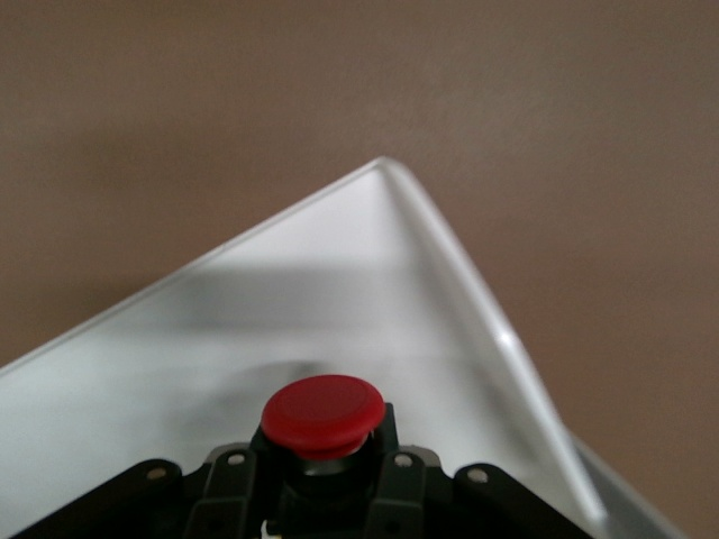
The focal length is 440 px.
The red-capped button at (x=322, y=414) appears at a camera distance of 5.1 in.
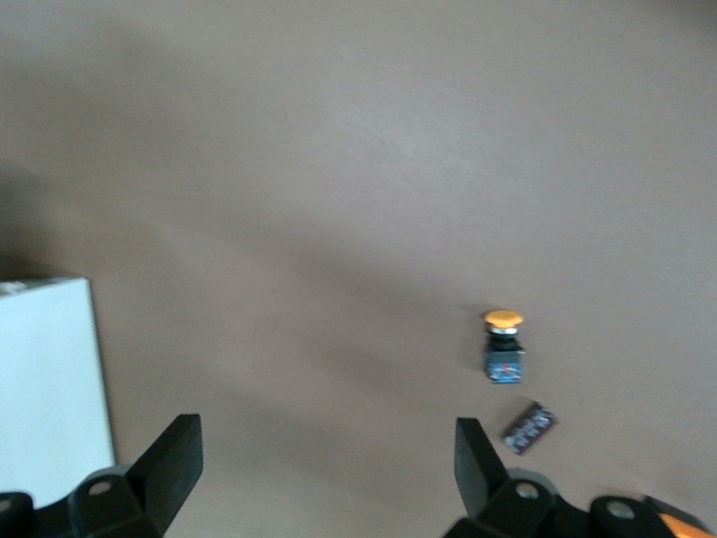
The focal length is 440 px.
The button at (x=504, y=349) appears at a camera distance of 19.4 in.
